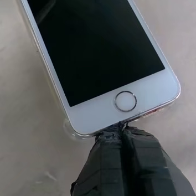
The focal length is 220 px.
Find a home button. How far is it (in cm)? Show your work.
Position in the image: (125, 101)
Endpoints: (114, 101), (136, 101)
Span in the image = 136 − 114 = 22 px
Physical span ≈ 1.0 cm
Depth = focal length × physical span / span in the image = 220 × 1.0 / 22 = 10.0 cm
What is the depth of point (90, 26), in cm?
11.1
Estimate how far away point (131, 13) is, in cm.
11.2
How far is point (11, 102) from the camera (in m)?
0.112
